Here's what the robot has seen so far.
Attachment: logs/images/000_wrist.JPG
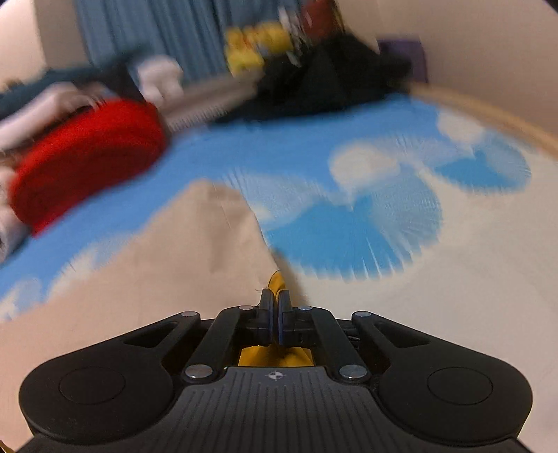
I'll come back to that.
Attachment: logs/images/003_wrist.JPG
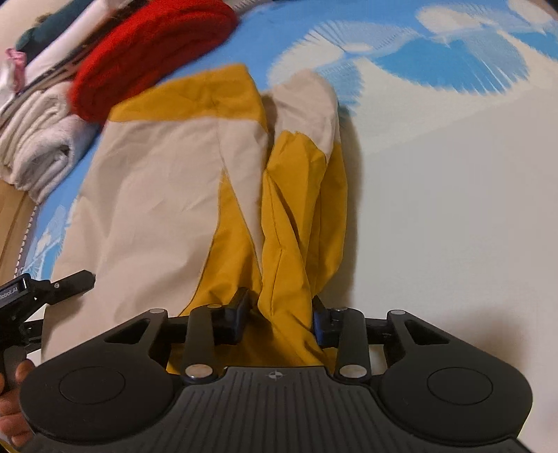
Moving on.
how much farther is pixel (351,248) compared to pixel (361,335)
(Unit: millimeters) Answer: 121
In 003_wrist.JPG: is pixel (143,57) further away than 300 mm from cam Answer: Yes.
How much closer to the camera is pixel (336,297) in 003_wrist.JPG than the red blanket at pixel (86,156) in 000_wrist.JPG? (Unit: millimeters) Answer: 391
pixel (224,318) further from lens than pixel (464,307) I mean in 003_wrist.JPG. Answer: No.
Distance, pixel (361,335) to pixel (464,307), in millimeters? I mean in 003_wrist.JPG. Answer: 123
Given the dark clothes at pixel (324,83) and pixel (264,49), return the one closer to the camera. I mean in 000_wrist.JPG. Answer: dark clothes at pixel (324,83)
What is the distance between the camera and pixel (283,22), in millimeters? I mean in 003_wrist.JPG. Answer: 512
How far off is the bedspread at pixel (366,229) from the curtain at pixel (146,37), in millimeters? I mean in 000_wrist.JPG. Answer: 1915
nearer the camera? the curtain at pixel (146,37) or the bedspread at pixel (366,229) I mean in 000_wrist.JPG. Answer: bedspread
